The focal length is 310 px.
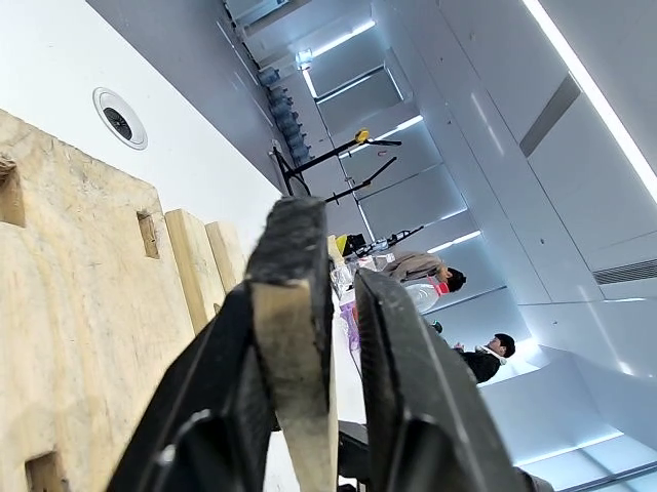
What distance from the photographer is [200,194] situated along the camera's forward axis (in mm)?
386

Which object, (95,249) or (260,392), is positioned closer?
(260,392)

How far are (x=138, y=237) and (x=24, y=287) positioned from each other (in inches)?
3.40

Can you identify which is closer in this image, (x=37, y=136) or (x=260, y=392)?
(x=260, y=392)

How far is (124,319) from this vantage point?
0.18 metres

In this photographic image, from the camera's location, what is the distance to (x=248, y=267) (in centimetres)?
6.2

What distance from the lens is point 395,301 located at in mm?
71

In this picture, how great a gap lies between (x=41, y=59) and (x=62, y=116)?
1.80 inches

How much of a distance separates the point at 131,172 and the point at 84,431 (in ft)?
0.72

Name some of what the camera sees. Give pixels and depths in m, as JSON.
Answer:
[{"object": "leg", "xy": [296, 390], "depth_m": 0.071}]

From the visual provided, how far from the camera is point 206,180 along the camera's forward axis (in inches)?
16.50

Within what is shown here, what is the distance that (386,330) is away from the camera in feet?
0.21

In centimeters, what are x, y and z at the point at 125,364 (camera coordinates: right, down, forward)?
(-11.3, 5.7, 17.2)

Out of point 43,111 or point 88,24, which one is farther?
point 88,24

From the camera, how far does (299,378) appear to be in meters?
0.07

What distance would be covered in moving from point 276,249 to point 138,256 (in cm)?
18.9

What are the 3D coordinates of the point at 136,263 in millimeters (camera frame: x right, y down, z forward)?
(-129, 1, 207)

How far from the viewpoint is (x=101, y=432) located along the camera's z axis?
0.477 feet
